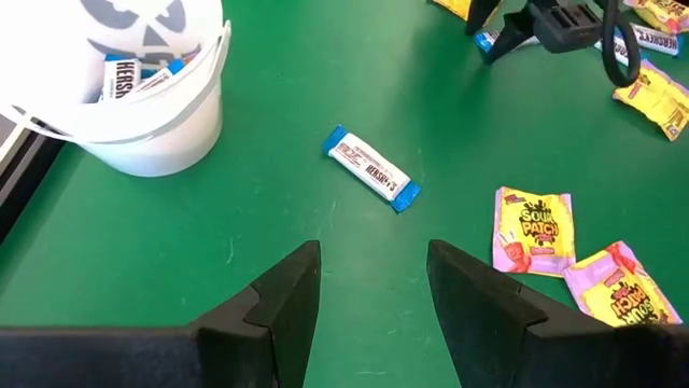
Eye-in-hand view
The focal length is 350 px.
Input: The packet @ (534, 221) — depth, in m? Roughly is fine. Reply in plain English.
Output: The packet @ (534, 221) is at a depth of 0.31 m.
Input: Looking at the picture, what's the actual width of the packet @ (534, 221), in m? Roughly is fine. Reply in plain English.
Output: Edge to edge, the packet @ (534, 221) spans 0.07 m.
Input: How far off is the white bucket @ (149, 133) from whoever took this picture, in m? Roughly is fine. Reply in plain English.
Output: The white bucket @ (149, 133) has a depth from the camera of 0.21 m.
